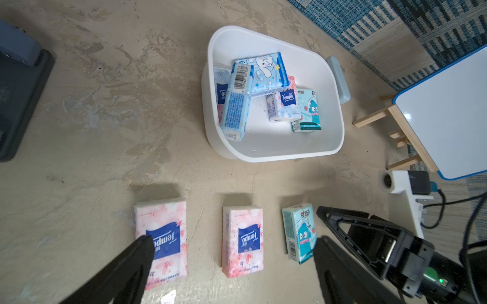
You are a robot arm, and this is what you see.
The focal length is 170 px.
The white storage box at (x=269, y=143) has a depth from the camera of 11.3 inches.
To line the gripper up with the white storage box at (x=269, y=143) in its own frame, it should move 2.3 inches right and 1.4 inches down.
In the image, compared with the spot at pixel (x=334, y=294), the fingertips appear higher.
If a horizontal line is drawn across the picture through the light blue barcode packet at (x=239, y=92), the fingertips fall below it.
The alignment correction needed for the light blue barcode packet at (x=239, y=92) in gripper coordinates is 0.1 inches right and 2.2 inches up.
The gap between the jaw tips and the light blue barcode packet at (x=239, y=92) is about 5.4 inches.
